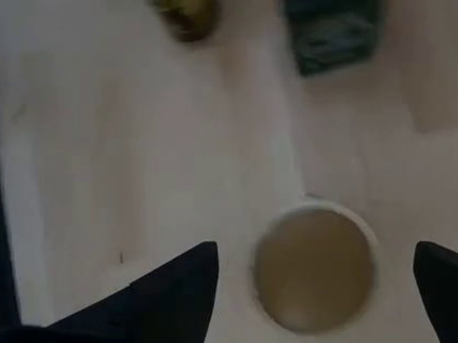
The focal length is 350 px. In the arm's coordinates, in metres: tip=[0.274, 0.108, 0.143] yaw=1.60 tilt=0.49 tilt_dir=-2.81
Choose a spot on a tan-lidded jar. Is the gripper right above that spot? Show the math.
Tan-lidded jar: at (315, 266)
Where the gripper would land: (321, 251)
Offset right in the image ≈ -0.003 m
Offset up in the image ≈ -0.007 m
Image right, in the arm's axes = (cos(yaw), sin(yaw)) = (cos(1.60), sin(1.60)) = (-0.029, 1.000)
Image up, in the arm's axes = (-sin(yaw), cos(yaw)) = (-1.000, -0.029)
Move = offset right × image right + offset up × image up = -0.003 × (-0.029, 1.000) + (-0.007) × (-1.000, -0.029) = (0.007, -0.003) m
New position = tip + move = (0.274, 0.108) + (0.007, -0.003) = (0.281, 0.105) m
Distance to move = √(0.007² + (-0.003)²) = 0.008 m
Lined up (within 0.02 m)? 0.008 < 0.02, so yes
